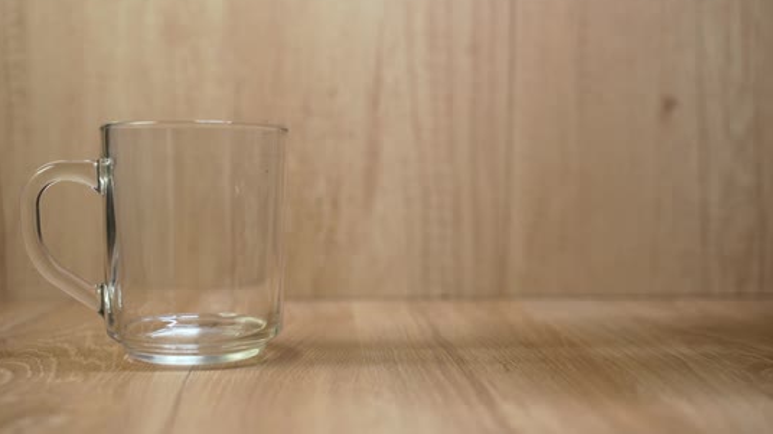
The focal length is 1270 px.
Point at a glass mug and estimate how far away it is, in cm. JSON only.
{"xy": [179, 238], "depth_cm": 51.5}
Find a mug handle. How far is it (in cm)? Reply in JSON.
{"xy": [36, 234], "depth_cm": 53.9}
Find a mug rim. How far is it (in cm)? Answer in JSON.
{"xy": [191, 124], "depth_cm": 51.4}
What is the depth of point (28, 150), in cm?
68.9
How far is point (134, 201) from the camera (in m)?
0.52
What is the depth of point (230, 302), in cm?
52.4
